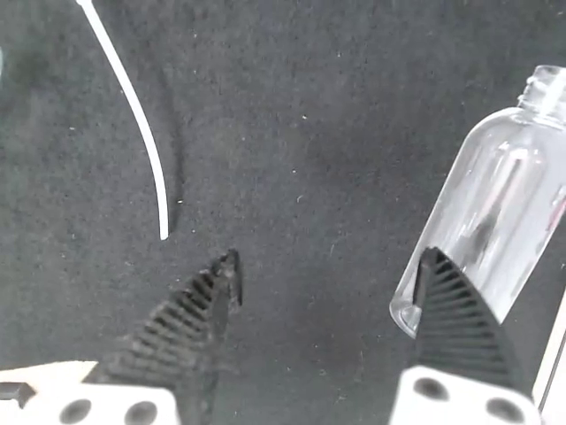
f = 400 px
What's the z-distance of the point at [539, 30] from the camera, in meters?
0.15 m

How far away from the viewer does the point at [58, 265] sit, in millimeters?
172 mm

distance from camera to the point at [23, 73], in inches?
6 in

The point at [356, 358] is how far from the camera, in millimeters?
199 mm

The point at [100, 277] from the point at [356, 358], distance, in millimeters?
126 mm

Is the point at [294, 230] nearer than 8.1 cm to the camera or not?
no

